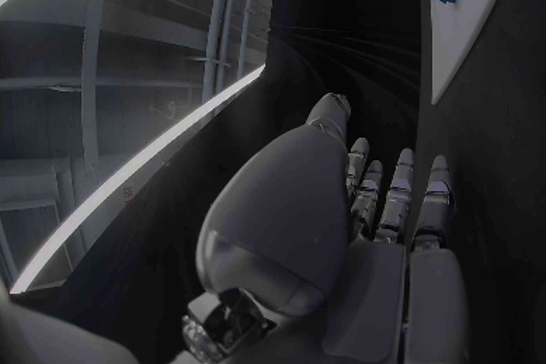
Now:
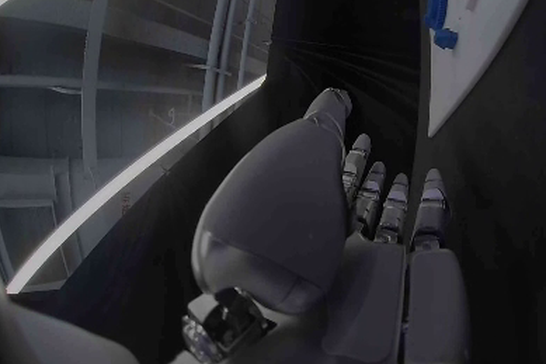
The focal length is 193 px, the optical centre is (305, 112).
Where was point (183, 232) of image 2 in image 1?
[182, 223]
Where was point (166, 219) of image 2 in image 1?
[165, 211]
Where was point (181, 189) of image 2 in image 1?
[181, 179]
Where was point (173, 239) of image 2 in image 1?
[173, 230]
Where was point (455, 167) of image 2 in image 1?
[464, 128]
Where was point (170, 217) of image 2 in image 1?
[170, 208]
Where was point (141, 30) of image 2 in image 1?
[139, 24]
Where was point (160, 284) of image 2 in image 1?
[160, 276]
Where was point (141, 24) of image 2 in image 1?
[138, 19]
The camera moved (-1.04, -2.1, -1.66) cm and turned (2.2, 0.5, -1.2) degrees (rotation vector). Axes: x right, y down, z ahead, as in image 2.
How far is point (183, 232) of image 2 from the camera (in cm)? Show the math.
In image 1: (182, 223)
Lens distortion: too large to triangulate
Depth ≈ 65.9 cm
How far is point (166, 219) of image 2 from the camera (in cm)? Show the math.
In image 1: (165, 211)
Lens distortion: too large to triangulate
Depth ≈ 66.6 cm
